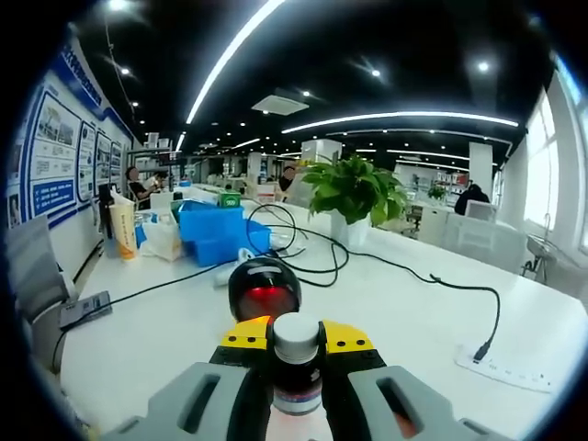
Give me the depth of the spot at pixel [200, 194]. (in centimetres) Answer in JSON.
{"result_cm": 43.3}
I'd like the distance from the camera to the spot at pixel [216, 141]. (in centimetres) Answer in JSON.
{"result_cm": 531.0}
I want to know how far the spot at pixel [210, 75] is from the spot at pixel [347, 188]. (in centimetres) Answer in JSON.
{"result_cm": 322.9}
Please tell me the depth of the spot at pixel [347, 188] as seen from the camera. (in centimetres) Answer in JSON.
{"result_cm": 57.2}
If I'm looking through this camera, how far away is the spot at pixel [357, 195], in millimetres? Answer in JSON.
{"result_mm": 570}
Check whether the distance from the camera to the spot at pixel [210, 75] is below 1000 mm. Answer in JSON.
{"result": false}
